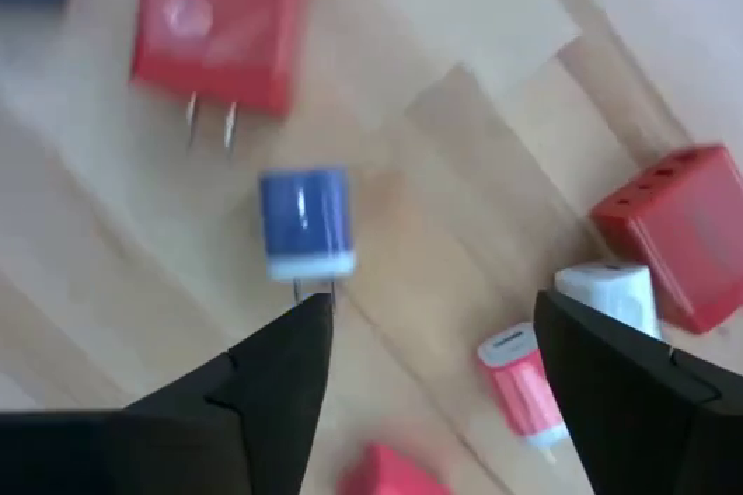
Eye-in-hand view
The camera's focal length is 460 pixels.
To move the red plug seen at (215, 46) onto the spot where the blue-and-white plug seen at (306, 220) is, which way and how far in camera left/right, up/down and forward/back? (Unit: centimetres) right: 2.6; down: 5.1; forward: 0.8
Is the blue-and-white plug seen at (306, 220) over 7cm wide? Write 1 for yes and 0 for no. 0
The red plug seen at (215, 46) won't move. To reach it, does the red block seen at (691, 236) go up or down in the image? up
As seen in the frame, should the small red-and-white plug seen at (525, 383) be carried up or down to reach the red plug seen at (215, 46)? up
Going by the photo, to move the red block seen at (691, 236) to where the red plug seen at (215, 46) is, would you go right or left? left
